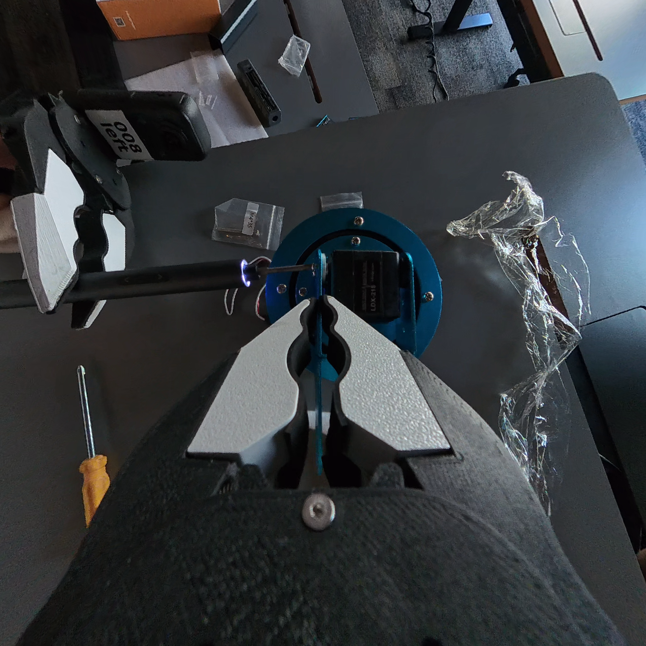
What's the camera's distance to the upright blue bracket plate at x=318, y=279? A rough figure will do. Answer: 6 inches
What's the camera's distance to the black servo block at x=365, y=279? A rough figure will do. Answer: 6 inches
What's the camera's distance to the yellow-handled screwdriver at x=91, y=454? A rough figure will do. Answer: 9 inches
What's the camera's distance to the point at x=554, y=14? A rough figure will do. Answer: 37 inches
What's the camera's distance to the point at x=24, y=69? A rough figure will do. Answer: 53 inches
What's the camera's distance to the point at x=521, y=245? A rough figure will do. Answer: 11 inches
